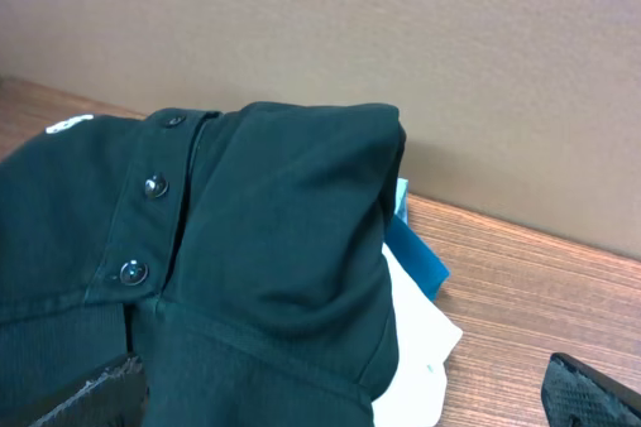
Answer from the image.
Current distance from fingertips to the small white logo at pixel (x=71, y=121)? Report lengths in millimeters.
206 mm
